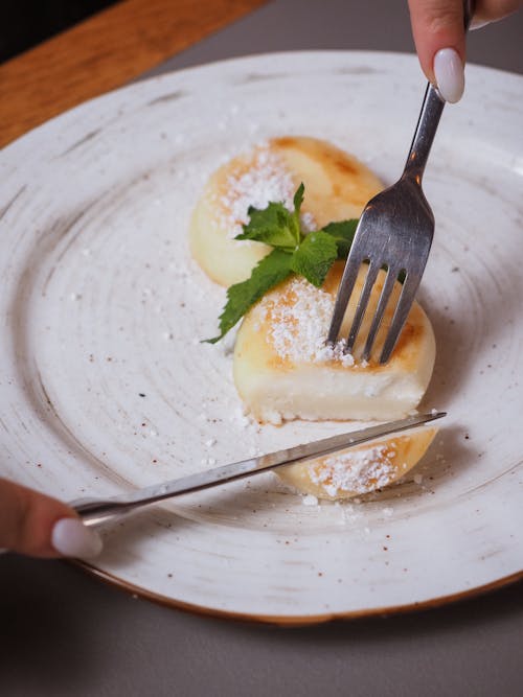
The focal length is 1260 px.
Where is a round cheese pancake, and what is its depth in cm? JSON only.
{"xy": [321, 369], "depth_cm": 42.5}
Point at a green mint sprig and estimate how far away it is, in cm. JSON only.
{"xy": [285, 255], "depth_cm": 45.2}
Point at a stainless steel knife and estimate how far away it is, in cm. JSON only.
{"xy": [235, 471], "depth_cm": 39.2}
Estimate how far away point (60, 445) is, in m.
0.416
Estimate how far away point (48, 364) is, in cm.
45.3
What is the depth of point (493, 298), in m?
0.476
